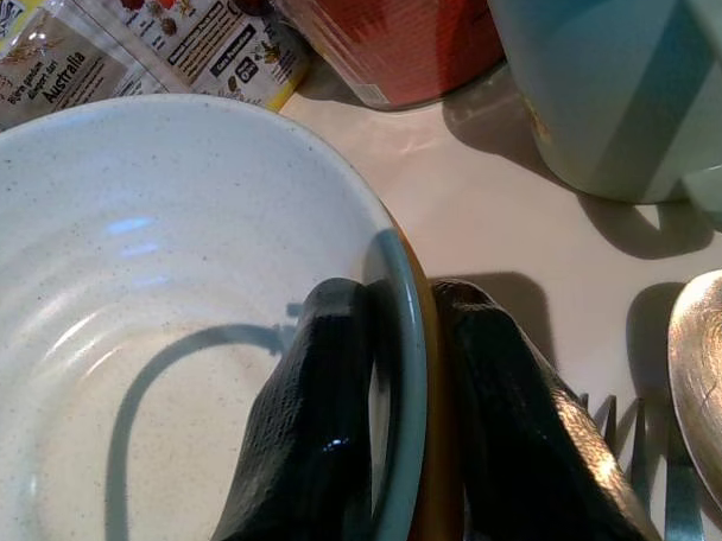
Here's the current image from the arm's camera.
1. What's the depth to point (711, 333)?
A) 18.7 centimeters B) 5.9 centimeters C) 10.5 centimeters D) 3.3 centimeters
C
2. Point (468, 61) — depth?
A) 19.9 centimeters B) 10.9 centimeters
A
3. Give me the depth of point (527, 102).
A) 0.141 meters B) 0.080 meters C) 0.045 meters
A
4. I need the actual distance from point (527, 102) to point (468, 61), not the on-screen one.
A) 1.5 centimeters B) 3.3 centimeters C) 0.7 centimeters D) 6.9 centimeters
D
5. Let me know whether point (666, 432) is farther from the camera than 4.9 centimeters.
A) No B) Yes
B
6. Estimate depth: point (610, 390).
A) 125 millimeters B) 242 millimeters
A
